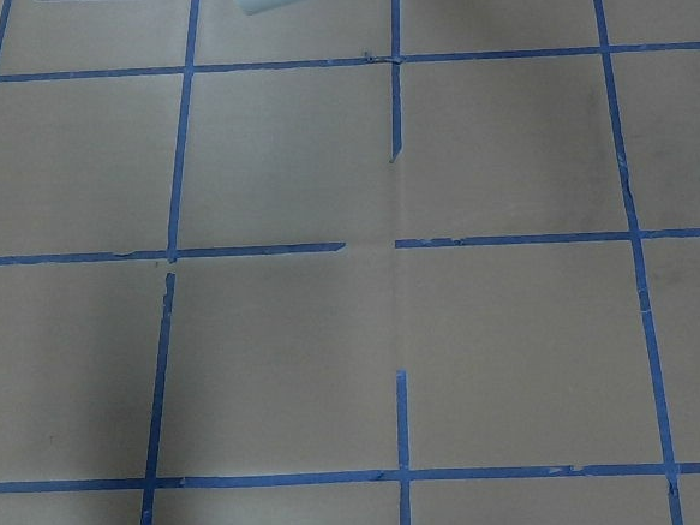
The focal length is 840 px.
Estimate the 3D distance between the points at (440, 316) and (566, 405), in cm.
15.0
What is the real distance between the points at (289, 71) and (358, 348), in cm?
35.2
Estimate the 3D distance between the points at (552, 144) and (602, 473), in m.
0.357
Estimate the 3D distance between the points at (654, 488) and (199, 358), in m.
0.452
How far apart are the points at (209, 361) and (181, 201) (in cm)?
18.9
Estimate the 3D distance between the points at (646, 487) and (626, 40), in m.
0.509
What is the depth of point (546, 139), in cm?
92.5
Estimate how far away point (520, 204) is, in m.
0.897
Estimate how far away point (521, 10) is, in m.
0.997
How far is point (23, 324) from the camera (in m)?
0.868
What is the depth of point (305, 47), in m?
0.994
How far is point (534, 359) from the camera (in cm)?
82.7
